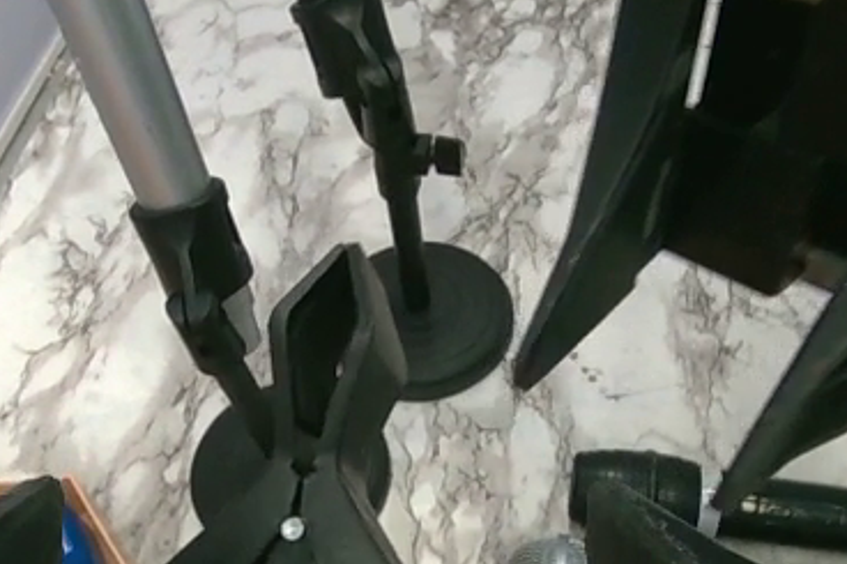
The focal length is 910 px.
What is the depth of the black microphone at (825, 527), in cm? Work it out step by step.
Real size ≈ 3.0 cm
Endpoints: (823, 549), (830, 487)
Apparent size = √((830 - 823)² + (549 - 487)²) = 62 px
Distance from the camera = focal length × real size / apparent size = 910 × 3.0 / 62 = 44.0 cm
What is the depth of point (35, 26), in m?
0.756
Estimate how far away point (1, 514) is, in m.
0.126
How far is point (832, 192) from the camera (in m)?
0.241
